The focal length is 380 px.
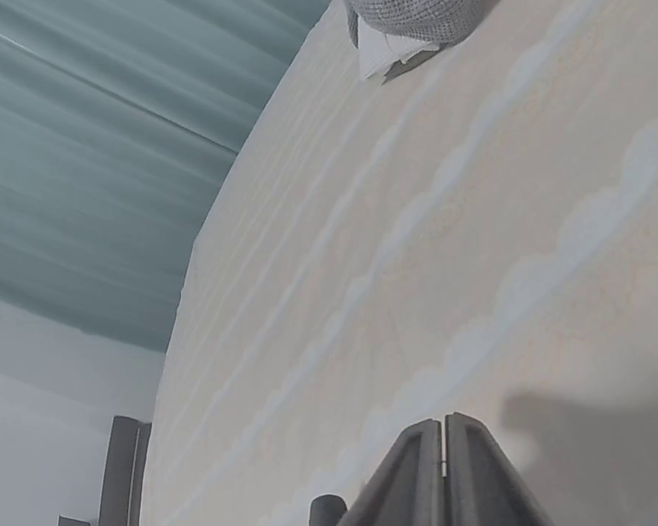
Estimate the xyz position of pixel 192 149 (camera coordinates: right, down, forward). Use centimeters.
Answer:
(-57.7, -45.0, 153.5)

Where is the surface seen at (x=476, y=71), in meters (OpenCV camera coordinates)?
(0.072, -0.098, 0.166)

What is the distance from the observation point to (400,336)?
0.158 m

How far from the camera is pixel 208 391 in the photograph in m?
0.483

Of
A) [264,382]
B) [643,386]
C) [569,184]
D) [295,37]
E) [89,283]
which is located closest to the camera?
[643,386]

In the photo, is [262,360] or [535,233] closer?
[535,233]

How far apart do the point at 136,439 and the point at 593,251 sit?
2566 millimetres

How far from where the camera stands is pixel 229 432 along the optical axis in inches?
13.80

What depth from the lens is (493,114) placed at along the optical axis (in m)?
0.144

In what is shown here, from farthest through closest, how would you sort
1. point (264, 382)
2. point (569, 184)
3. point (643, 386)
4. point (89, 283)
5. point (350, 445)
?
1. point (89, 283)
2. point (264, 382)
3. point (350, 445)
4. point (569, 184)
5. point (643, 386)

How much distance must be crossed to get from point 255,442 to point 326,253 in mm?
155

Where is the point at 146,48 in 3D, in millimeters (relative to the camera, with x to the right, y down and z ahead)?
(-708, -747, 1241)

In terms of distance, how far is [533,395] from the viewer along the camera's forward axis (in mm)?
93

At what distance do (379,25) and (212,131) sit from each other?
4.648ft

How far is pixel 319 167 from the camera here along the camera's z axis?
35.4 centimetres

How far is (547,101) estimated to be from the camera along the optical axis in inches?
4.63

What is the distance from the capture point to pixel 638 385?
6.7 cm

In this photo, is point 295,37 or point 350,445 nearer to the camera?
point 350,445

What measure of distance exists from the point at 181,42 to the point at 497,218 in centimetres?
148.0

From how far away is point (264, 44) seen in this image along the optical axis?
124.5 cm

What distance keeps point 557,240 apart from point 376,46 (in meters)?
0.206

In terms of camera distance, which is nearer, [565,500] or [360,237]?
[565,500]
